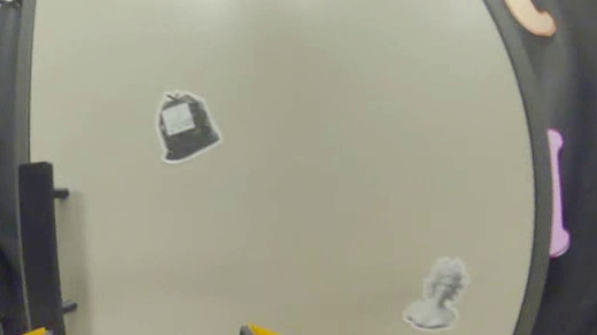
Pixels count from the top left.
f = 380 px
lens-to-spot at (452, 195) distance: 8 in.
the spot at (80, 271) camera distance: 9 in.
the spot at (37, 186) camera range: 8 in.
Euclidean distance the spot at (37, 186) to the spot at (447, 200): 10 in.
distance camera to the spot at (119, 165): 9 in.
the spot at (173, 243) depth estimate: 9 in.
depth of the spot at (447, 200): 8 in.
